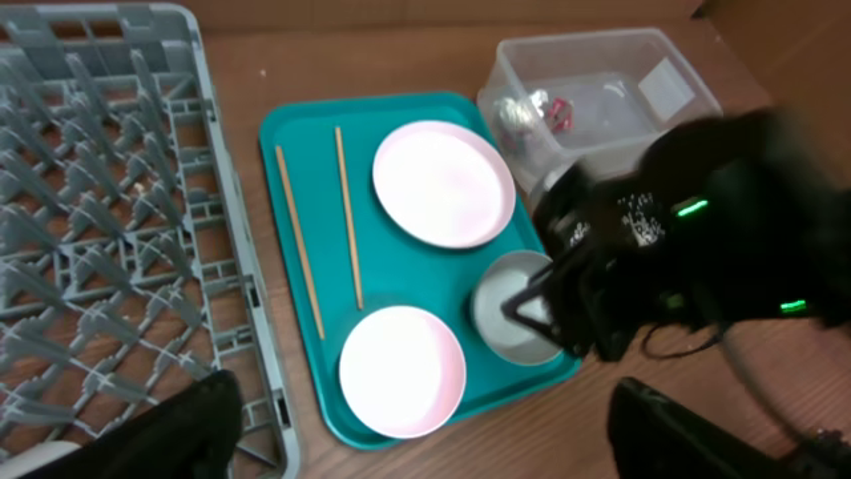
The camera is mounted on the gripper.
Am I right that the pink bowl seen at (x=403, y=366) is wider than 30 cm? Return a boolean.

false

Determine whether the white plate seen at (x=442, y=174) is narrower than 14 cm. Return a boolean.

false

Camera distance of the pink bowl seen at (x=403, y=366) (centimeters)? Use a full sentence.

Along the camera's viewing axis, the pink bowl seen at (x=403, y=366) is 44.8 cm out.

What depth would a depth sensor at the camera report for the white plate seen at (x=442, y=174) (centimeters)? Use a full sentence.

The picture puts the white plate seen at (x=442, y=174) at a depth of 56.3 cm.

